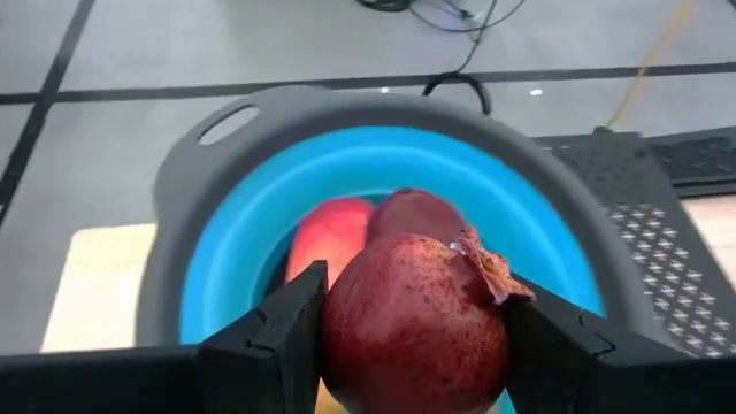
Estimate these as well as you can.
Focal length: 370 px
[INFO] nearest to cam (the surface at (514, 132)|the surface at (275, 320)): the surface at (275, 320)
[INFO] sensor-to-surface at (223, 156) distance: 0.17 metres
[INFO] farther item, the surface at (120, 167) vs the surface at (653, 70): the surface at (653, 70)
